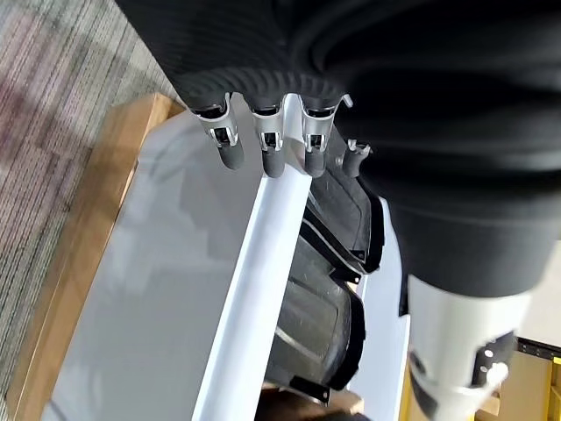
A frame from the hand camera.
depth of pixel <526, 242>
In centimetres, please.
Looks like 5 centimeters.
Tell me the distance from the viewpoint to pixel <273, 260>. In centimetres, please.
Depth: 16 centimeters.
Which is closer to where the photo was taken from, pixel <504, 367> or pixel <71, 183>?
Pixel <504, 367> is closer.
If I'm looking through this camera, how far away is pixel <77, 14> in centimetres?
The camera is 48 centimeters from pixel <77, 14>.
